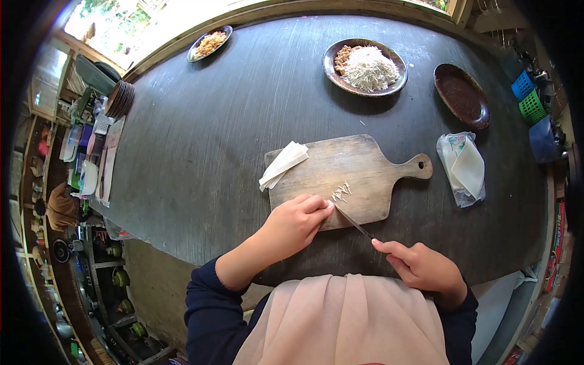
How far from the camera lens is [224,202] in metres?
0.38

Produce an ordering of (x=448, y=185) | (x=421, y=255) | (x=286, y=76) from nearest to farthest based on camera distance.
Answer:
1. (x=421, y=255)
2. (x=448, y=185)
3. (x=286, y=76)

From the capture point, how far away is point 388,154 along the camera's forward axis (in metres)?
0.32

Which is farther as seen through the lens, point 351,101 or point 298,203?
point 351,101

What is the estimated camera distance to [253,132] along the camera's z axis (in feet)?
1.26

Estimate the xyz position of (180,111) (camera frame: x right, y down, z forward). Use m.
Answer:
(-0.344, -0.236, 0.452)

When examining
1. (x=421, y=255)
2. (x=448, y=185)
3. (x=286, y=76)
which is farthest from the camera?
(x=286, y=76)

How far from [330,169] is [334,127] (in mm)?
90

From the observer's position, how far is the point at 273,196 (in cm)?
34.3

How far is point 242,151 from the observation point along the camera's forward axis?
384mm

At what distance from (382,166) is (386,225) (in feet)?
0.35

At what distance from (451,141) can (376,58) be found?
234mm

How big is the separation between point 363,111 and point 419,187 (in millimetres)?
188

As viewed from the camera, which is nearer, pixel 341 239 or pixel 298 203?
pixel 298 203

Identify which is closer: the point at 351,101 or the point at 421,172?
the point at 421,172

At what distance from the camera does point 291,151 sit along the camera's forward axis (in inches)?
13.15

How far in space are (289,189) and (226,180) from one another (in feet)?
0.48

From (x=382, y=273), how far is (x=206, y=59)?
0.78 metres

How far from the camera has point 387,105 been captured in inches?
12.91

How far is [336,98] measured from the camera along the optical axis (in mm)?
354

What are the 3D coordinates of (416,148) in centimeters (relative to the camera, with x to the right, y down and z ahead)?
(24.4, -8.2, 30.9)

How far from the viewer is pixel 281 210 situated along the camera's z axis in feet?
0.91

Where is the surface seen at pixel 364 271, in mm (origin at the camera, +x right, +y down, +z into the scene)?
(129, 152, 305)
